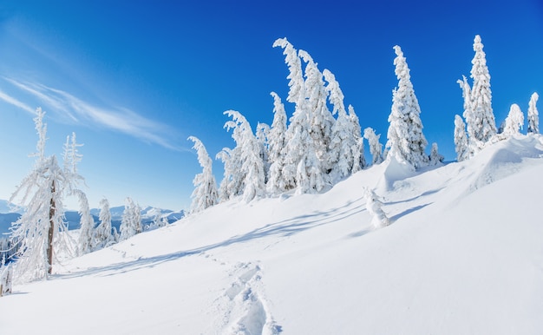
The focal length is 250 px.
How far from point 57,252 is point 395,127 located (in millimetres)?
26817

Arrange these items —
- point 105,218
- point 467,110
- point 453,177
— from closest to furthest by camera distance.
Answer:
1. point 453,177
2. point 467,110
3. point 105,218

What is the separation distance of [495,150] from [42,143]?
1113 inches

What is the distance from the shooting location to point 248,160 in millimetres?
25484

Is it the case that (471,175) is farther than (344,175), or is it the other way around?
(344,175)

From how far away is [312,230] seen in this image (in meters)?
13.3

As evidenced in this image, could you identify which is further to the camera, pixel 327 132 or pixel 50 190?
pixel 327 132

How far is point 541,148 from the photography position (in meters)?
14.5

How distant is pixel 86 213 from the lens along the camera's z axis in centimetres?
3538

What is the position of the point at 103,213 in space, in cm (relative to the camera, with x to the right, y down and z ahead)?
(-2542, 703, 3841)

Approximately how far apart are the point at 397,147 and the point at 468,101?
1589 centimetres

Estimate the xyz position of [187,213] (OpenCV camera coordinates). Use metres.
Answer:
(-11.97, 6.51, 36.25)

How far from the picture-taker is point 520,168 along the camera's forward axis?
1200 cm

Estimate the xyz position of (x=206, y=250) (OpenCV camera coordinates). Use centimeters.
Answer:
(-384, 493, 1509)

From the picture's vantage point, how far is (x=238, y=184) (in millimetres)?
32750

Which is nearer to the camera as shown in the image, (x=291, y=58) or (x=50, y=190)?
(x=50, y=190)

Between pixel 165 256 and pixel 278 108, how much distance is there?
1785 centimetres

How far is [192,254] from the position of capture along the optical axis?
14727mm

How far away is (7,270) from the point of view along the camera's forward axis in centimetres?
1167

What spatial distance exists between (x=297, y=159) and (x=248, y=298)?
58.7 ft

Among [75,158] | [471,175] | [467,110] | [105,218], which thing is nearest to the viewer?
[471,175]

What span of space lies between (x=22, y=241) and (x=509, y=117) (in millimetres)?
44883

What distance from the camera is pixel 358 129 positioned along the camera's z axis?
29.7m
